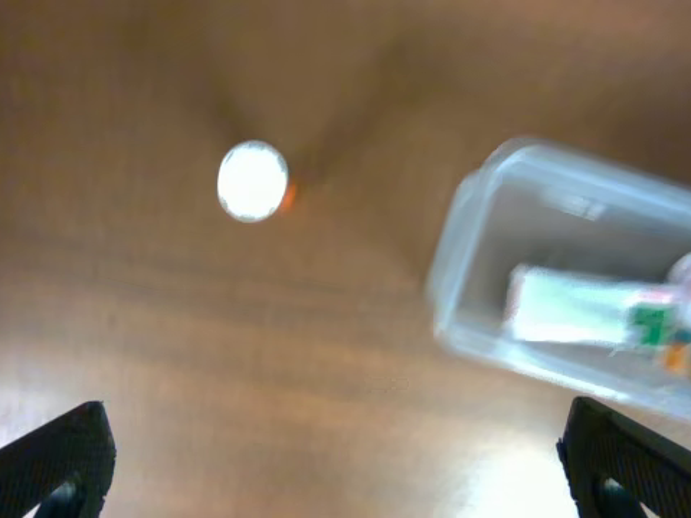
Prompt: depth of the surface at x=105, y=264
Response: Somewhere near 37.7 cm.

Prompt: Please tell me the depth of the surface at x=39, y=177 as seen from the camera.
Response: Roughly 36.8 cm.

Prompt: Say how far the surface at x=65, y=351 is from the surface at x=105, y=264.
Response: The distance is about 8.2 cm.

